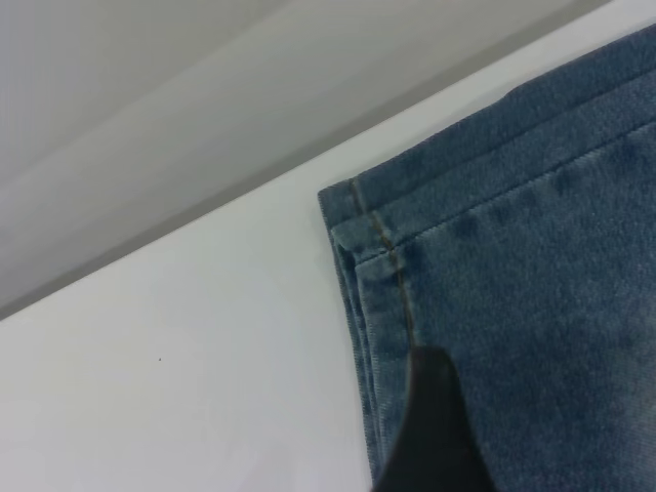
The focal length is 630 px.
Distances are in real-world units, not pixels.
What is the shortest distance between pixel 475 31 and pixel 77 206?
0.218 meters

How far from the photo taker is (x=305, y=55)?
0.292 meters

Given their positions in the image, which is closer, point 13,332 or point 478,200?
point 478,200

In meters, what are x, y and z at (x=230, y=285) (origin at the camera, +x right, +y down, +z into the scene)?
(-0.046, 0.014, 0.277)

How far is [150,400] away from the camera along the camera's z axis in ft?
0.911

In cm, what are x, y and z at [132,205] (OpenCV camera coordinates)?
(-10.5, -2.5, 32.9)

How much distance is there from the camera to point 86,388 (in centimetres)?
29.1

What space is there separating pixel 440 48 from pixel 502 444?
0.542 ft

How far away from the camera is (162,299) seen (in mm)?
288

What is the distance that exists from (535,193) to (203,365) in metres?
0.154

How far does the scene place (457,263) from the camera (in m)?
0.238

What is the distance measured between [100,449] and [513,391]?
7.10 inches

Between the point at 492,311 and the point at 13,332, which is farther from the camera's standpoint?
the point at 13,332

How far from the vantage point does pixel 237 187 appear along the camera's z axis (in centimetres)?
29.5

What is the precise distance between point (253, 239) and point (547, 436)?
0.469 feet

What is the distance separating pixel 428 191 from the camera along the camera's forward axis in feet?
0.816

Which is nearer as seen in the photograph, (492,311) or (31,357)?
(492,311)

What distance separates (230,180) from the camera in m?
0.298

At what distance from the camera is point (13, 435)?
30.0 cm

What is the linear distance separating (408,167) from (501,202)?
0.040 metres

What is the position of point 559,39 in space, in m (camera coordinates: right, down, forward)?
(0.088, -0.084, 0.249)
